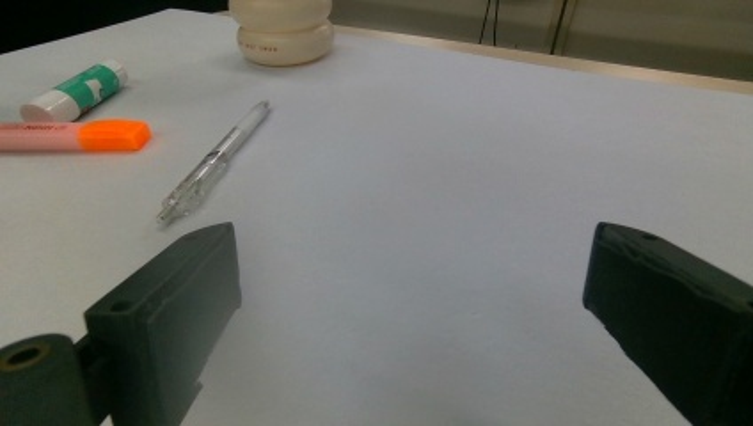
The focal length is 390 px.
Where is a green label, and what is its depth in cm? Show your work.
Pixel: (93, 86)
Endpoints: (81, 72), (97, 102)
Size in pixels = √((97 − 81)² + (102 − 72)²) = 34 px
True size ≈ 2.7 cm
Distance = focal length × true size / size in pixels = 390 × 2.7 / 34 = 31.0 cm
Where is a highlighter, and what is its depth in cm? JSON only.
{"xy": [103, 135], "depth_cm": 26.5}
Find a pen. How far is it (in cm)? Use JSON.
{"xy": [187, 196], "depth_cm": 21.8}
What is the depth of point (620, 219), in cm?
20.5
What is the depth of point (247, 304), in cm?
16.8
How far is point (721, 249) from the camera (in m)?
0.187
